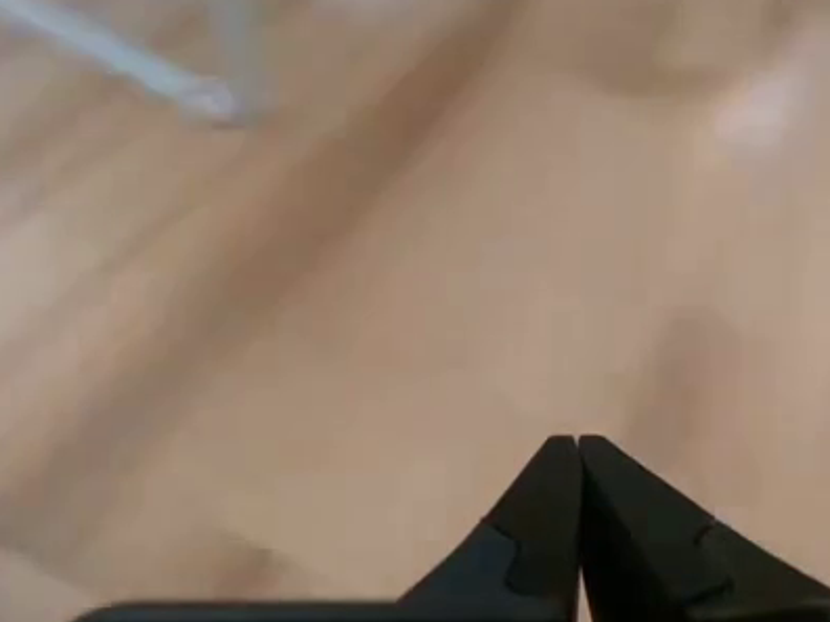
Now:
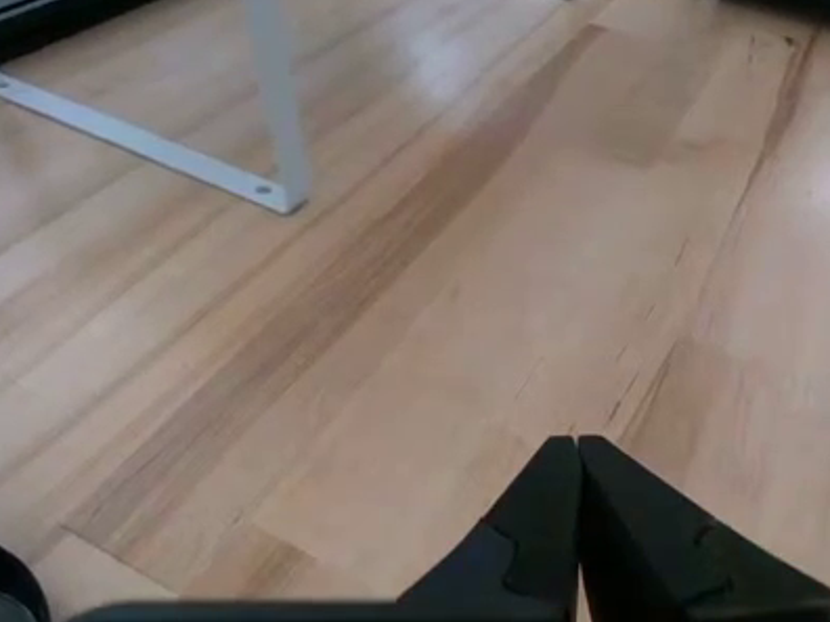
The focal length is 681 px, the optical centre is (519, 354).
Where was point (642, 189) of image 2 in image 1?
[630, 124]
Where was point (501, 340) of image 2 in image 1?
[485, 298]
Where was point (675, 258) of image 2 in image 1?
[667, 210]
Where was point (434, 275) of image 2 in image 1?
[406, 214]
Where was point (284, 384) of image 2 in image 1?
[236, 344]
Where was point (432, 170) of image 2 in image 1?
[398, 81]
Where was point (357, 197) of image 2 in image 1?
[311, 109]
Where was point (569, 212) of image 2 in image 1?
[553, 146]
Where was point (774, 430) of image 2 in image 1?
[767, 412]
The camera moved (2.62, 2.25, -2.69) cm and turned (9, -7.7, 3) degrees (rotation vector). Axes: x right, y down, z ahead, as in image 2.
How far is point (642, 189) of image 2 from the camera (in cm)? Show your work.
Same point in image 1: (630, 124)
Lens distortion: small
With the camera's turn undone = (630, 124) rotated by (-9, 7.7, -3) degrees = (711, 225)
Shift in x = 711 - 642 = 69 px
Pixels from centre = 711 - 519 = 192 px
Depth = (focal length * move right - pixels from centre * move ahead) / shift = (681 * 2.62 - 192 * (-2.69)) / 69 = (1784.22 - (-516.48)) / 69 = 2300.7 / 69 = 33.3 cm
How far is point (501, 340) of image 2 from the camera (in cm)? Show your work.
Same point in image 1: (485, 298)
Lens distortion: small
With the camera's turn undone = (485, 298) rotated by (-9, 7.7, -3) degrees = (577, 405)
Shift in x = 577 - 501 = 76 px
Pixels from centre = 577 - 519 = 58 px
Depth = (focal length * move right - pixels from centre * move ahead) / shift = (681 * 2.62 - 58 * (-2.69)) / 76 = (1784.22 - (-156.02)) / 76 = 1940.24 / 76 = 25.5 cm
